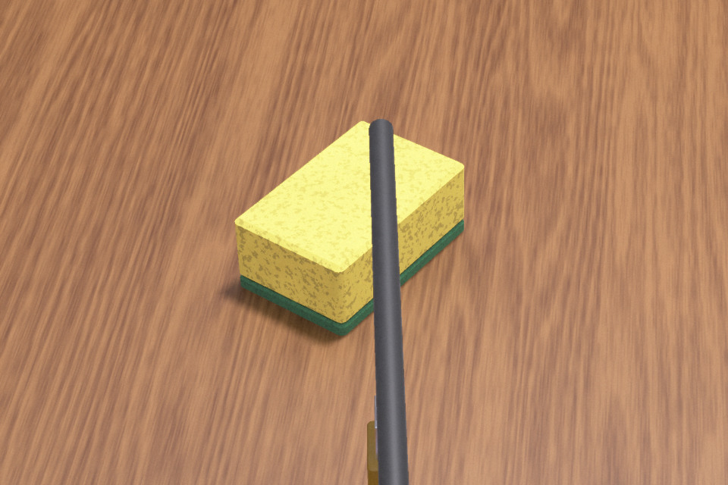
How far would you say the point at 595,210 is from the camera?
857mm

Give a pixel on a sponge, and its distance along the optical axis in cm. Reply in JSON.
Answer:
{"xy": [331, 229], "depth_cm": 79.4}

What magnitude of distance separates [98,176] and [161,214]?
42mm

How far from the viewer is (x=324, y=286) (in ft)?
2.581

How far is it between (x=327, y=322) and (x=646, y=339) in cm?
12.9

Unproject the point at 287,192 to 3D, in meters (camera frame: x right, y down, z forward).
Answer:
(-0.031, -0.021, 0.814)

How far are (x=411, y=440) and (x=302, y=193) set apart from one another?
0.121 m

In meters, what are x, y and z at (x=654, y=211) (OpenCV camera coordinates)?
(0.126, -0.013, 0.855)

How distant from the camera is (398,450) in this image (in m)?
0.475

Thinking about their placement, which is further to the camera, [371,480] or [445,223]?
[445,223]

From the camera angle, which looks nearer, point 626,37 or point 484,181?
point 484,181

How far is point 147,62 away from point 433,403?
275 millimetres

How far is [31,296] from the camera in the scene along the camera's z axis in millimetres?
825

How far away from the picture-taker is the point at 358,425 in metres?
0.760

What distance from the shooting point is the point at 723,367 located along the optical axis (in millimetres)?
778

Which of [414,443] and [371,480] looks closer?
[371,480]

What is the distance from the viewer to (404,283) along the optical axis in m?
0.822

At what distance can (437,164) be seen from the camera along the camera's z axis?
32.48 inches
